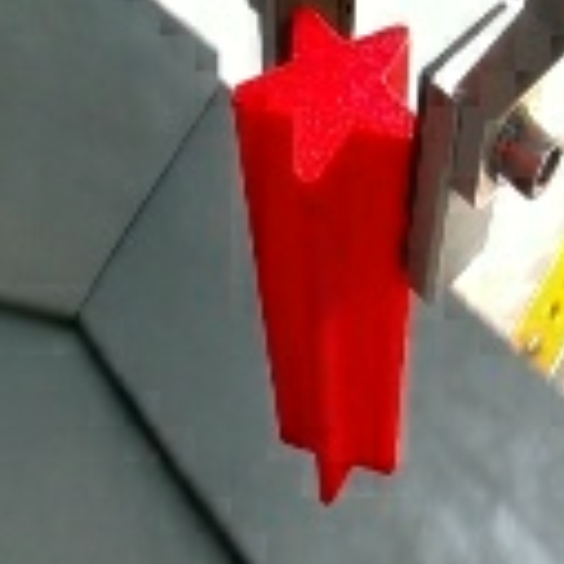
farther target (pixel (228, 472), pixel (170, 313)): pixel (170, 313)
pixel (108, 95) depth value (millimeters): 493
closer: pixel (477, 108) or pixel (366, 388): pixel (477, 108)
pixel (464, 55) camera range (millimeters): 107
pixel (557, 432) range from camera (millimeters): 392
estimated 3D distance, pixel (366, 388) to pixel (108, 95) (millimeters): 385
